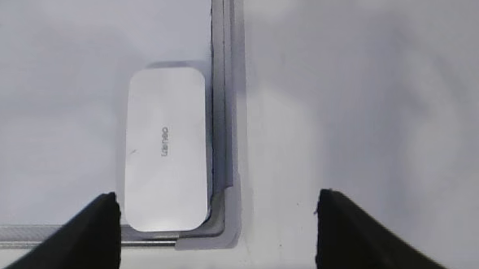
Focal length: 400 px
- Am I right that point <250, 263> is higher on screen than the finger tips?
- No.
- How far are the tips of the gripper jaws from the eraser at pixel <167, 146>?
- About 0.183 m straight-line.
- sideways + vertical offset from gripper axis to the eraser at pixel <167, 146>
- It's 0.034 m left and 0.059 m down in the gripper's frame.
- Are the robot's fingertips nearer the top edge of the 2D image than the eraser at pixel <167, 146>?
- No.
